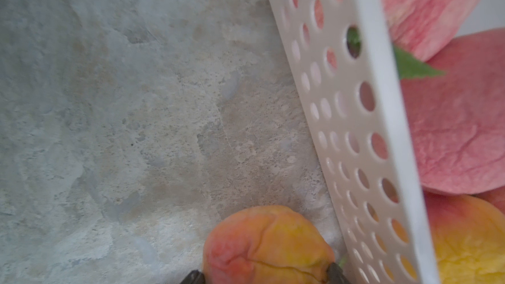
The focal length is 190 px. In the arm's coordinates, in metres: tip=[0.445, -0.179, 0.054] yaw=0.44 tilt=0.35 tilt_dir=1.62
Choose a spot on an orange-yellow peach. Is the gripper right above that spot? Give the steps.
Orange-yellow peach: pixel (267, 240)
Spot straight below the gripper: (268, 274)
Error right in the image: about -0.001 m
Error up in the image: about 0.019 m
Image right, in the arm's axes = (cos(yaw), sin(yaw)) = (cos(0.44), sin(0.44)) = (0.905, 0.426)
Image up, in the arm's axes = (-sin(yaw), cos(yaw)) = (-0.426, 0.905)
Move = error right * image right + error up * image up = -0.001 * (0.905, 0.426) + 0.019 * (-0.426, 0.905) = (-0.009, 0.017) m
Goal = tip + move = (0.445, -0.179) + (-0.009, 0.017) = (0.436, -0.162) m
Length of the move = sqrt((-0.009)^2 + 0.017^2) = 0.019 m
Lined up (within 0.02 m)? 0.019 < 0.02, so yes
